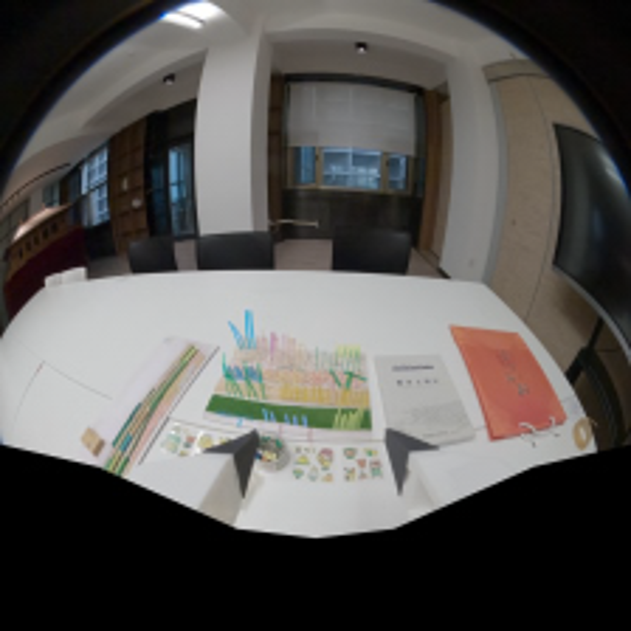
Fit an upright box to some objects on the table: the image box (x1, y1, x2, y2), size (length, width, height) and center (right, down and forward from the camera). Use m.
1. clear round container: [256, 437, 290, 473], [0.055, 0.047, 0.019], [-0.065, 0.216, 0.336] m

